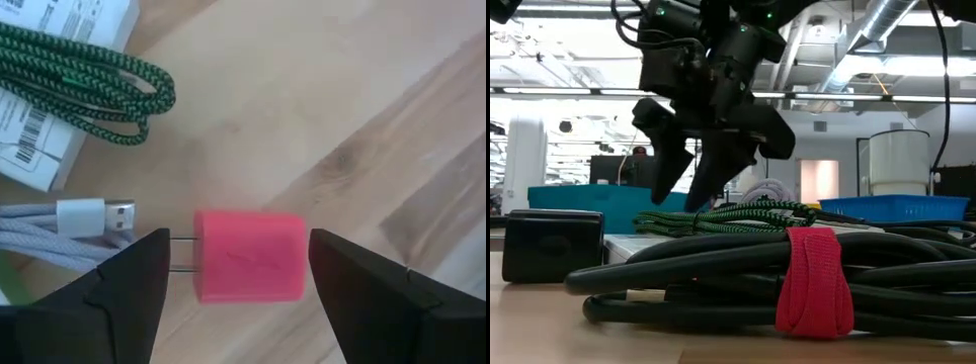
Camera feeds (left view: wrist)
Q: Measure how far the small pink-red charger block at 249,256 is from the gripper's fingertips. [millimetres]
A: 10 millimetres
